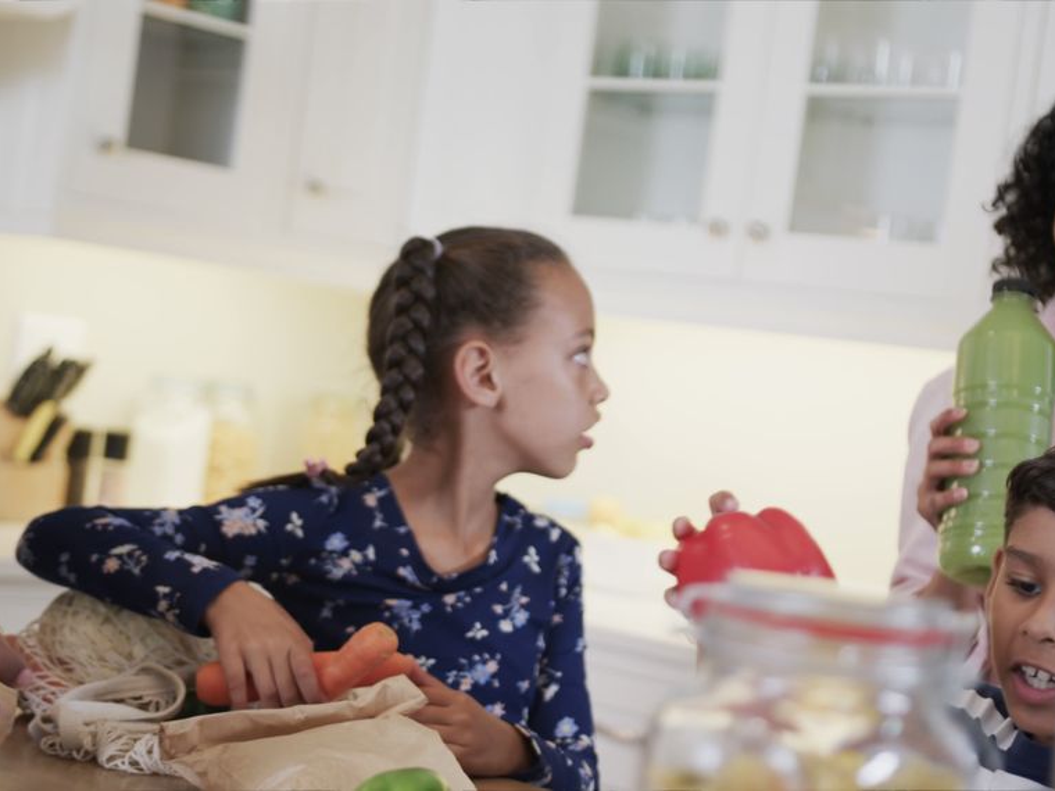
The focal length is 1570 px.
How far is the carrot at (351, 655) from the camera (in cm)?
103.7
